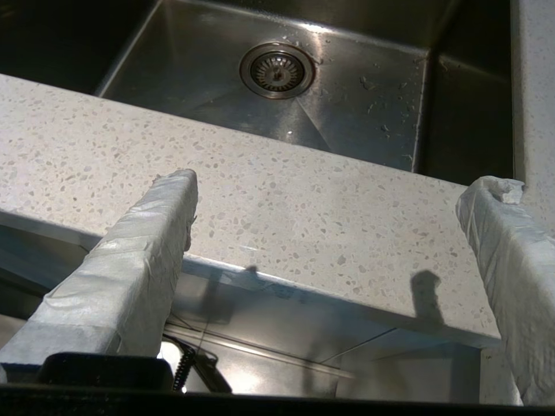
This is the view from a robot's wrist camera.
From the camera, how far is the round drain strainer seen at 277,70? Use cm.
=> The depth is 58.4 centimeters.
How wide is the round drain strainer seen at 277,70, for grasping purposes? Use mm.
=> It's about 114 millimeters across.
